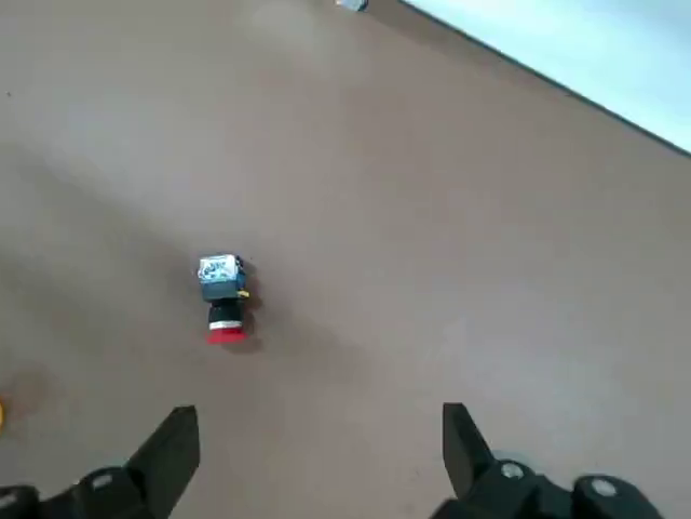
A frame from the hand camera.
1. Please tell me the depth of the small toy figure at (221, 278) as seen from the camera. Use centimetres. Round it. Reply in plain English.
That's 35 centimeters.
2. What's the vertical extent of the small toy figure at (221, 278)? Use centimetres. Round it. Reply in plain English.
It stands 4 centimeters high.
